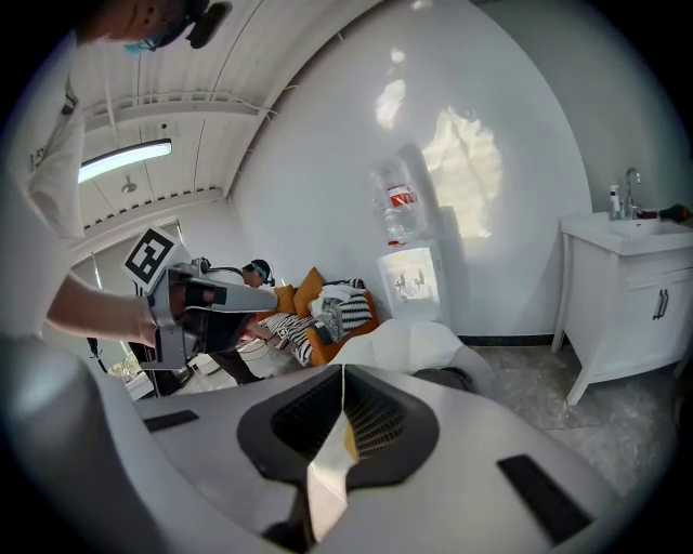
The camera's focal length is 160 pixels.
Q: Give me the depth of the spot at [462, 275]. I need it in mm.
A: 889 mm.
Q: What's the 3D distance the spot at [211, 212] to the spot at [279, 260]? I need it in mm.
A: 1825 mm.
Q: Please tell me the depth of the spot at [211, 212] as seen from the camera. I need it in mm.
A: 2351 mm.
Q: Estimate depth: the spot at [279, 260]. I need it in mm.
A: 2161 mm.
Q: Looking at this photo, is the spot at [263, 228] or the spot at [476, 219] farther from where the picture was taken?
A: The spot at [263, 228].
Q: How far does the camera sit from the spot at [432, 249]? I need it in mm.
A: 739 mm.
